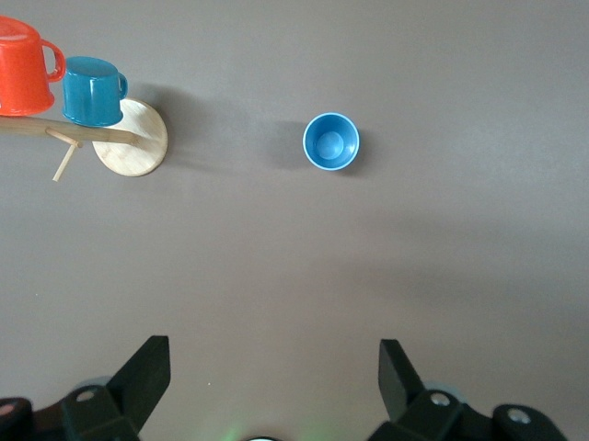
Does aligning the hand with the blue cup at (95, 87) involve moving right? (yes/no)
no
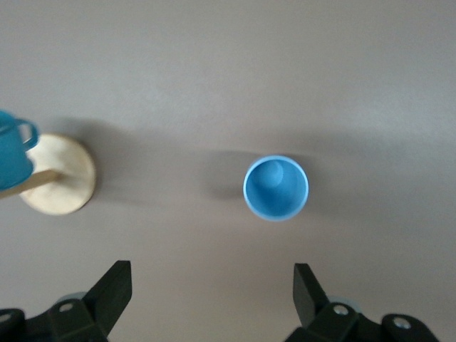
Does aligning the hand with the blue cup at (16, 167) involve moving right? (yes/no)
no
